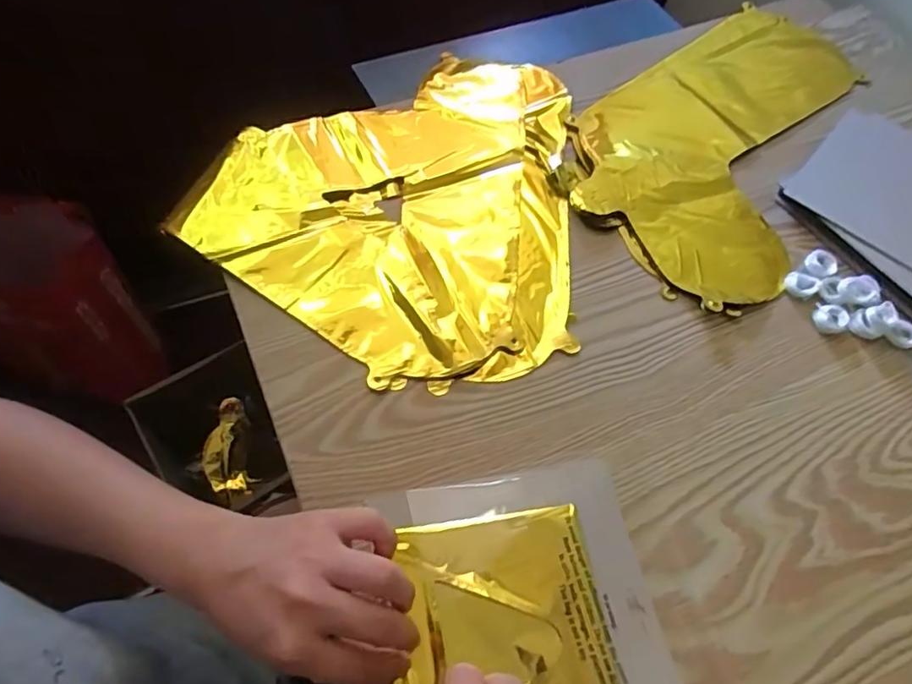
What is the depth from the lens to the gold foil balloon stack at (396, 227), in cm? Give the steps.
Opposite edges: (166, 227), (570, 227)
Physical size across the line of sight ≈ 35.5 cm
Size in the image = 570 - 166 = 404 px
Focal length ≈ 570 px
Depth = focal length * physical size / size in the image = 570 * 35.5 / 404 = 50.1 cm
